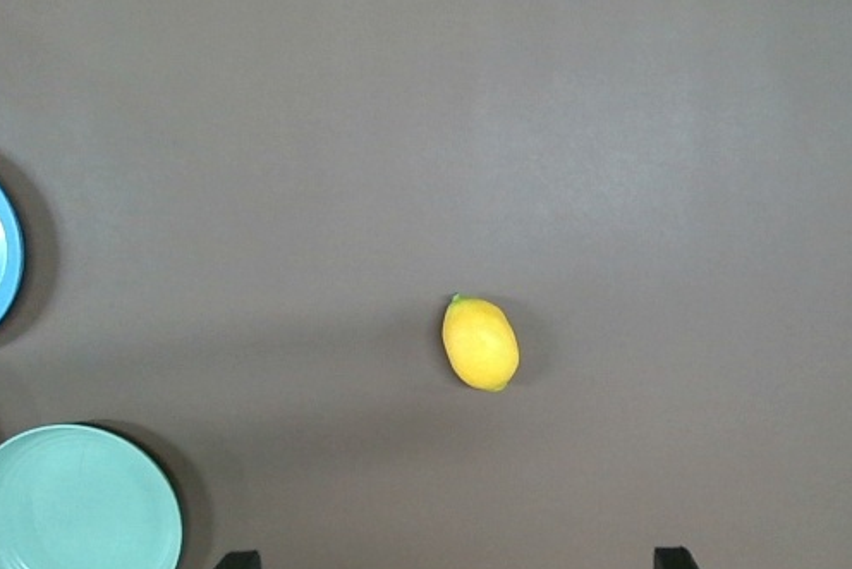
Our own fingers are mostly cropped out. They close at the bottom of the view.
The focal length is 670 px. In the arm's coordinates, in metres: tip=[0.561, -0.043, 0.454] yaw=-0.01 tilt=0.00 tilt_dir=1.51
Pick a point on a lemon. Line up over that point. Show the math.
Lemon: at (478, 337)
Spot straight below the gripper: (486, 332)
Offset right in the image ≈ -0.008 m
Offset up in the image ≈ -0.004 m
Image right, in the arm's axes = (cos(yaw), sin(yaw)) = (cos(-0.01), sin(-0.01)) = (1.000, -0.010)
Image up, in the arm's axes = (-sin(yaw), cos(yaw)) = (0.010, 1.000)
Move = offset right × image right + offset up × image up = -0.008 × (1.000, -0.010) + (-0.004) × (0.010, 1.000) = (-0.008, -0.004) m
New position = tip + move = (0.561, -0.043) + (-0.008, -0.004) = (0.553, -0.047) m
Distance to move = √((-0.008)² + (-0.004)²) = 0.009 m
Lined up before the move (within 0.02 m)? 0.009 < 0.02, so yes
